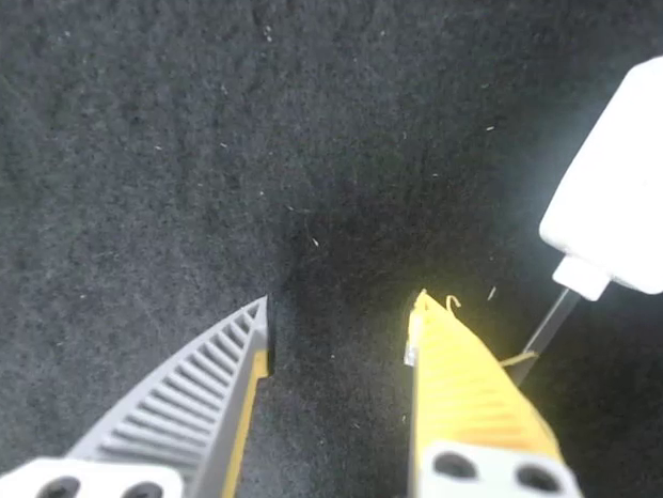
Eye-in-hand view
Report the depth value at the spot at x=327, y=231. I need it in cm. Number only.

12.6

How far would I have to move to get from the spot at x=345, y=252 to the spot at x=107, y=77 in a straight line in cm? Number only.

7.2

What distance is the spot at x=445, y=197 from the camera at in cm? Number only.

12.5

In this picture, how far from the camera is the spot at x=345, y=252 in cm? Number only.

12.8

